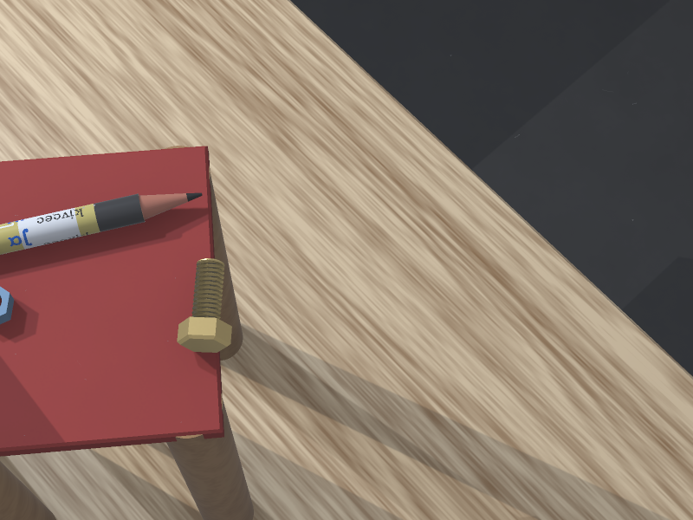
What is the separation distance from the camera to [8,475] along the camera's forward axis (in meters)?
0.497

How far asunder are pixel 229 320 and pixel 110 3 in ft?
0.726

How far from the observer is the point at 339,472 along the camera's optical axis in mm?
595

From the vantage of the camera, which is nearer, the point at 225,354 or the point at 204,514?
the point at 204,514

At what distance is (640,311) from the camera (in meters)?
1.341

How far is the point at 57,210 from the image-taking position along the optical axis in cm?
44.9

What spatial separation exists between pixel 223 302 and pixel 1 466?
119 mm

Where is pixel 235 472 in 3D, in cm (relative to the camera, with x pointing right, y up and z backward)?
(-4.3, -8.3, -49.2)

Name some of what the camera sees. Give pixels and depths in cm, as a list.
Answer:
- bolt (206, 311): 42.2 cm

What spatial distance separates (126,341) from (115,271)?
0.086 ft

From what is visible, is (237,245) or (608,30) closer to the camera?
(237,245)

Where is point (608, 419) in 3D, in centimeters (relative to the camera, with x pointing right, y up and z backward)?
(12.6, -7.7, -60.7)

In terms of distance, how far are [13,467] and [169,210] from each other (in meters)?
0.208

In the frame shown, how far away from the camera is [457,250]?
25.21 inches

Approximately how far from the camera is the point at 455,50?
146.4cm

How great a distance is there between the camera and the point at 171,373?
42.6 cm

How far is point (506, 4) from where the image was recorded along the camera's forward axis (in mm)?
1490

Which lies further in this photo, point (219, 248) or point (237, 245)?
point (237, 245)
